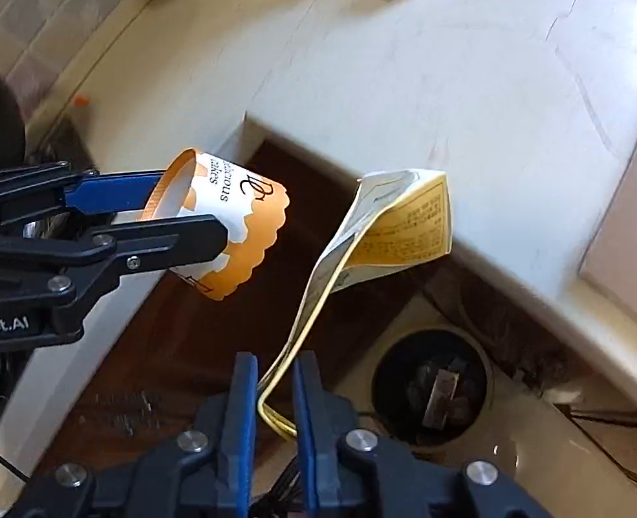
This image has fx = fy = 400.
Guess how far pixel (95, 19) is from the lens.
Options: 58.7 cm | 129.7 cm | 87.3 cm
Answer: 58.7 cm
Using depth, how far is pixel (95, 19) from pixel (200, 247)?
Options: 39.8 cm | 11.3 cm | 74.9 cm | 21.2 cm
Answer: 74.9 cm
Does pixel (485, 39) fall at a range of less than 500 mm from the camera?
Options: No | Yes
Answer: Yes
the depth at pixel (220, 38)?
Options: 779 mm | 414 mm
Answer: 414 mm
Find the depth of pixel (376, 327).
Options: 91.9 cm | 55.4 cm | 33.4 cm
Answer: 91.9 cm
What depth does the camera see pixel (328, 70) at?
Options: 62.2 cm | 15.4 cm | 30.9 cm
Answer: 30.9 cm
